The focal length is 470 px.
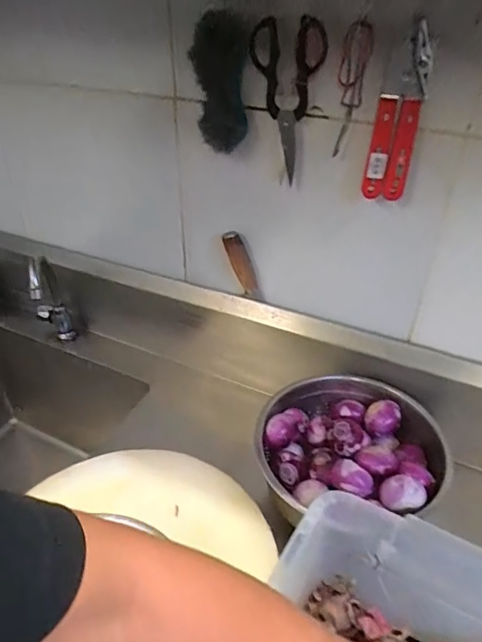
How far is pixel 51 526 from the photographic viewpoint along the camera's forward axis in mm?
253

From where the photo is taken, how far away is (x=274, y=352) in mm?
818

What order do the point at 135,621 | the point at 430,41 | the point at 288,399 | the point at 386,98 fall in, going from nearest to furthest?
the point at 135,621 < the point at 430,41 < the point at 386,98 < the point at 288,399

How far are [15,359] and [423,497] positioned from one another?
0.90 m

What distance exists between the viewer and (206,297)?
82.8 centimetres

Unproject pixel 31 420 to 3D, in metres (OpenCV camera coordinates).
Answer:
(-0.529, 0.251, 1.184)

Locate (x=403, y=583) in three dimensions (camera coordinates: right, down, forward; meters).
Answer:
(0.177, 0.286, 0.512)

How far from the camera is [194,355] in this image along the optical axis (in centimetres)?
91.6

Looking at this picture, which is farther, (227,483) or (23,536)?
(227,483)

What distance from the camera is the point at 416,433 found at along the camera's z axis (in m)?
0.71

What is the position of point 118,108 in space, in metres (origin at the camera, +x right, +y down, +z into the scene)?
(-0.169, -0.294, 0.649)

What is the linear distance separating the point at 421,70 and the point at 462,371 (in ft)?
1.37

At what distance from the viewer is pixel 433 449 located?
694mm

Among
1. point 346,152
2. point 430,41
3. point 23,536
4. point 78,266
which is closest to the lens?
point 23,536

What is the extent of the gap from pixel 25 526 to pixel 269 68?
0.58m

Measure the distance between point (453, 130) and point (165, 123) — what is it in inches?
16.62

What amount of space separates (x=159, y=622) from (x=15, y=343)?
885 millimetres

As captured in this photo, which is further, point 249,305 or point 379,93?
point 249,305

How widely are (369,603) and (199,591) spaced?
0.34 metres

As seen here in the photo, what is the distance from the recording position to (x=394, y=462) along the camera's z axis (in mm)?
614

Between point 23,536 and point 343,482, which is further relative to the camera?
point 343,482

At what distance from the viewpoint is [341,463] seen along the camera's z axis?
1.958 ft

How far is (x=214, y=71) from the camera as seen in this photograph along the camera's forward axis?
2.088ft
